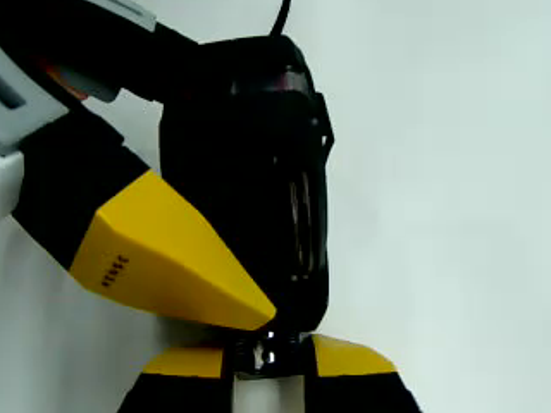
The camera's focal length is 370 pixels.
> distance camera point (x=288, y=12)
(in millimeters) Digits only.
280
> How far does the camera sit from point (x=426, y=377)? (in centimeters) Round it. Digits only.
12
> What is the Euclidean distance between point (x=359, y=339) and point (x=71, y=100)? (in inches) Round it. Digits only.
5
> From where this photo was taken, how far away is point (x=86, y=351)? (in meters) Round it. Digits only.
0.13
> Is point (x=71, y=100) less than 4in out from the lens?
Yes
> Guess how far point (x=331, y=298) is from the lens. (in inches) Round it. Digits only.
6
